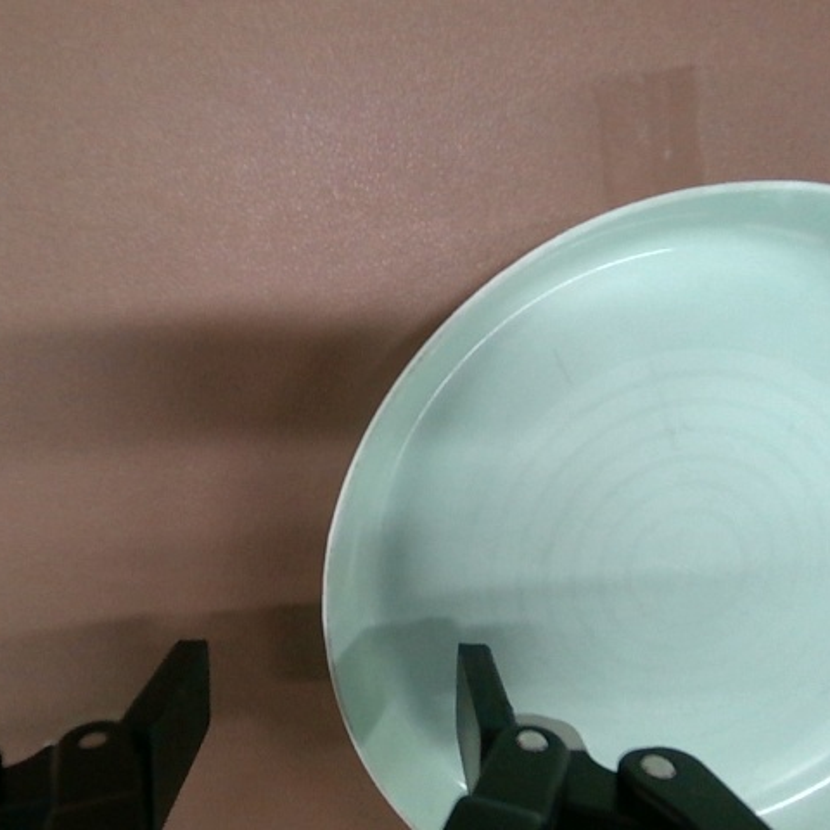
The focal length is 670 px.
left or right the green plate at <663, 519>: right
